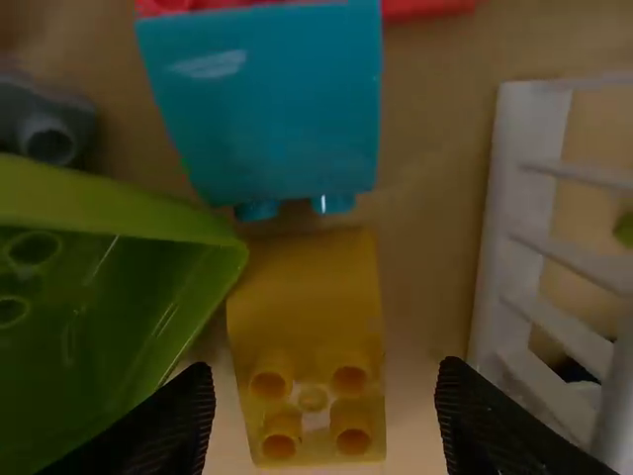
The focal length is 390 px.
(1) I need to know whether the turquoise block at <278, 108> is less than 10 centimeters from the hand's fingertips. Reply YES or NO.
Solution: YES.
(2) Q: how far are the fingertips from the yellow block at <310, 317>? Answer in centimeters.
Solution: 2.6 centimeters.
